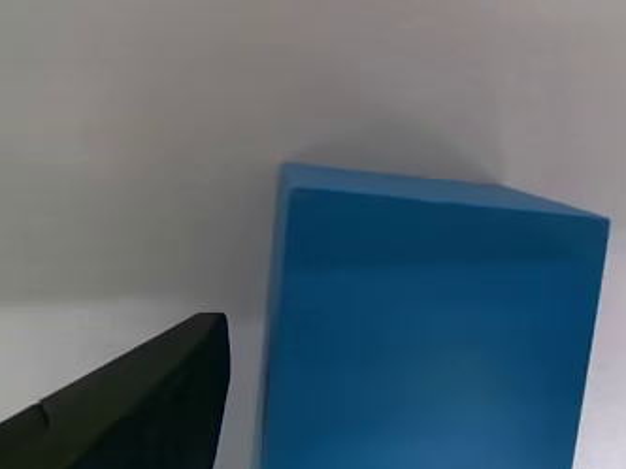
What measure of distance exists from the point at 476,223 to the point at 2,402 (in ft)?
0.281

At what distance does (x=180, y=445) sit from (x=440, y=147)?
0.220 ft

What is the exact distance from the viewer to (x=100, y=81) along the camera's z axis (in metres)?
0.120

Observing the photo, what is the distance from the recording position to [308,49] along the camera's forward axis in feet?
0.400

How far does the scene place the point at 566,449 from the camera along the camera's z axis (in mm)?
100

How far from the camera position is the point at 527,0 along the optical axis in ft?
0.405

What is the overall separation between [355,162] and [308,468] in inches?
2.05

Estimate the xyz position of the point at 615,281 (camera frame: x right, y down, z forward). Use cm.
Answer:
(5.7, 0.9, 13.3)

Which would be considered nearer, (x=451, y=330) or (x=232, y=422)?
(x=451, y=330)

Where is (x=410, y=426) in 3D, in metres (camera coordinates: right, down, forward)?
(0.013, 0.026, 0.097)

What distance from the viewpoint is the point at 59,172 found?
12.2 cm

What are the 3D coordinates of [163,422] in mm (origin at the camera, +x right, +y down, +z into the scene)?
(-16, 21, 83)

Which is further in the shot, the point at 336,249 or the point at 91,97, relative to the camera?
the point at 91,97

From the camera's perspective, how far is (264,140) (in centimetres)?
12.4

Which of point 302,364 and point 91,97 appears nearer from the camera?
point 302,364

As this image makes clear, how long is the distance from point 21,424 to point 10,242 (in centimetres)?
5.8

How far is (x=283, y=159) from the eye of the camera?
124mm

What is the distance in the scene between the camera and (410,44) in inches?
4.84

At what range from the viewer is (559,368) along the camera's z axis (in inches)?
3.85
